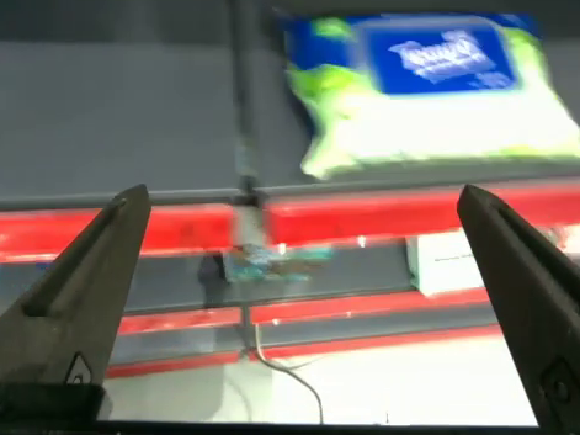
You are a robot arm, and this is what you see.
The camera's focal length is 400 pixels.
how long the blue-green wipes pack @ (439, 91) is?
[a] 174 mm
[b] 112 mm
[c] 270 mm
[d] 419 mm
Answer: [a]
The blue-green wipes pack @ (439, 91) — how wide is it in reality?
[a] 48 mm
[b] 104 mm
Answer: [b]
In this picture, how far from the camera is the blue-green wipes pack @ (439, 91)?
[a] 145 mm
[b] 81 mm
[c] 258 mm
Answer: [c]
